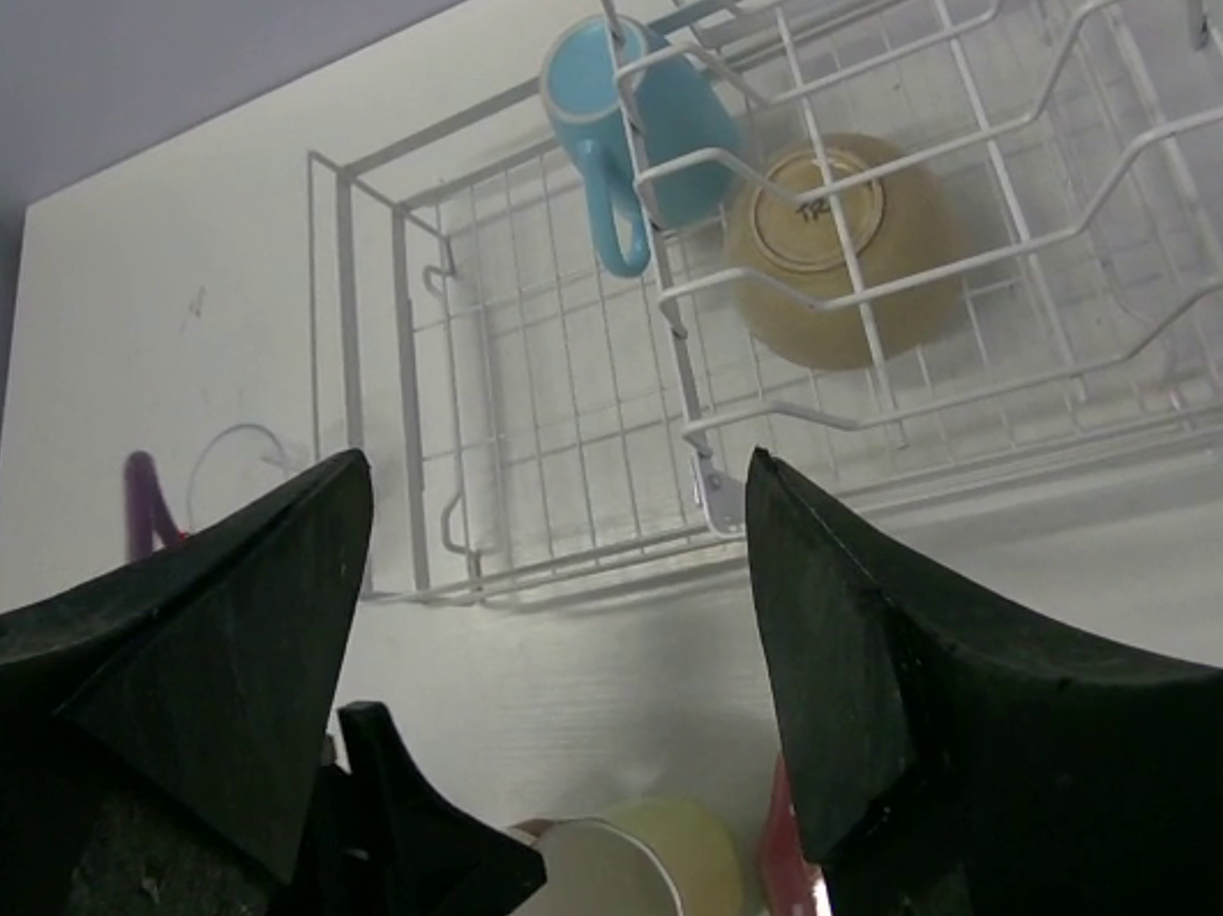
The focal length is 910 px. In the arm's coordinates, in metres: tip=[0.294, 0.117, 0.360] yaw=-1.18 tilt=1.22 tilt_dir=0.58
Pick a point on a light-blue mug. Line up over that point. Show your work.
Light-blue mug: at (684, 116)
Spot straight below the gripper: (911, 587)
Error right in the image: about -0.068 m
Error up in the image: about 0.219 m
Image right, in the arm's axes = (cos(yaw), sin(yaw)) = (cos(-1.18), sin(-1.18)) = (0.381, -0.925)
Image up, in the arm's axes = (-sin(yaw), cos(yaw)) = (0.925, 0.381)
Move = error right * image right + error up * image up = -0.068 * (0.381, -0.925) + 0.219 * (0.925, 0.381) = (0.177, 0.146) m
Target = tip + move = (0.294, 0.117) + (0.177, 0.146) = (0.471, 0.263) m
Distance to move = sqrt(0.177^2 + 0.146^2) = 0.229 m
Lined up before the move (within 0.02 m)? 0.229 >= 0.02, so no
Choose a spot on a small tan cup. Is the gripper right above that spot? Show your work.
Small tan cup: at (898, 220)
Spot straight below the gripper: (911, 587)
Error right in the image: about 0.025 m
Error up in the image: about 0.151 m
Image right, in the arm's axes = (cos(yaw), sin(yaw)) = (cos(-1.18), sin(-1.18)) = (0.381, -0.925)
Image up, in the arm's axes = (-sin(yaw), cos(yaw)) = (0.925, 0.381)
Move = error right * image right + error up * image up = 0.025 * (0.381, -0.925) + 0.151 * (0.925, 0.381) = (0.149, 0.034) m
Target = tip + move = (0.294, 0.117) + (0.149, 0.034) = (0.443, 0.151) m
Distance to move = sqrt(0.149^2 + 0.034^2) = 0.153 m
Lined up (within 0.02 m)? 0.153 >= 0.02, so no
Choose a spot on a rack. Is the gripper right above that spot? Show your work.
Rack: at (559, 416)
Spot straight below the gripper: (911, 587)
Error right in the image: about -0.198 m
Error up in the image: about 0.107 m
Image right, in the arm's axes = (cos(yaw), sin(yaw)) = (cos(-1.18), sin(-1.18)) = (0.381, -0.925)
Image up, in the arm's axes = (-sin(yaw), cos(yaw)) = (0.925, 0.381)
Move = error right * image right + error up * image up = -0.198 * (0.381, -0.925) + 0.107 * (0.925, 0.381) = (0.024, 0.224) m
Target = tip + move = (0.294, 0.117) + (0.024, 0.224) = (0.318, 0.341) m
Distance to move = sqrt(0.024^2 + 0.224^2) = 0.225 m
Lined up (within 0.02 m)? 0.225 >= 0.02, so no
